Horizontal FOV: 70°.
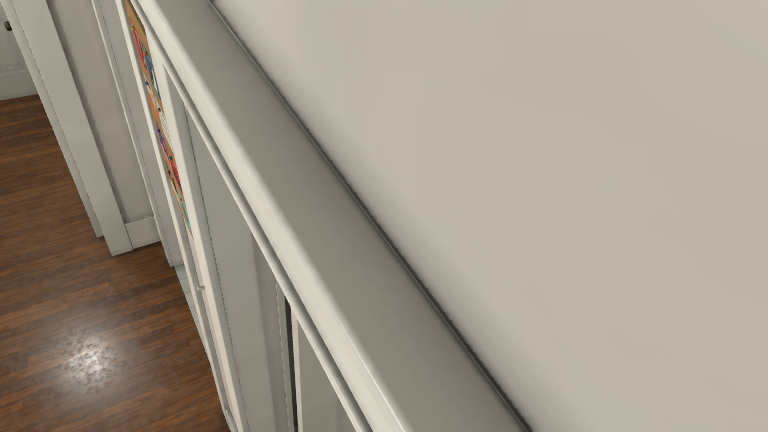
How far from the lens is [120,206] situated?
113.38 inches

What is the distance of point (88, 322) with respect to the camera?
2.73m

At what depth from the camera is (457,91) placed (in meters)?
0.21

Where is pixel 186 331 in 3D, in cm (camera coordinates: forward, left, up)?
(273.5, 98.2, -57.5)

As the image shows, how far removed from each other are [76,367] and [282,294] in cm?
179.6

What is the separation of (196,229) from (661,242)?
1.03 m

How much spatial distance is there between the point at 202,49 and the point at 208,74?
0.04m

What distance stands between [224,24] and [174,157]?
2.254 feet

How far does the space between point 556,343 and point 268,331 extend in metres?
1.25

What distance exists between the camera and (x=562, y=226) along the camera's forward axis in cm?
18.2

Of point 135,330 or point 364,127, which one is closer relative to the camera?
point 364,127

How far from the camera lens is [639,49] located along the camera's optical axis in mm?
138

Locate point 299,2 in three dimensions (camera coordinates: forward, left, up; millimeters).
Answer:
(326, 50, 126)

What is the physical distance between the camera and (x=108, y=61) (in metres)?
2.38

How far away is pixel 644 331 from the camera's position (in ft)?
0.54

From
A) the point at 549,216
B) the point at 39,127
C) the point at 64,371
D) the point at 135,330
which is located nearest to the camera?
the point at 549,216

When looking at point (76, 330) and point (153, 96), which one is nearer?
point (153, 96)

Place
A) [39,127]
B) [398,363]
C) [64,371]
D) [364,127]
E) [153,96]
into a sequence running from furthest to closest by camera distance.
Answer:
[39,127] > [64,371] > [153,96] > [364,127] > [398,363]

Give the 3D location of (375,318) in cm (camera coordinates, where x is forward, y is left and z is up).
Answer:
(27.1, 0.4, -5.0)

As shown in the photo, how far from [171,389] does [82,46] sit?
1.54m

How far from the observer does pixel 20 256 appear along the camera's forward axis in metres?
2.99

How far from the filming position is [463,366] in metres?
0.26

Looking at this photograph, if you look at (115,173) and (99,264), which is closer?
(115,173)
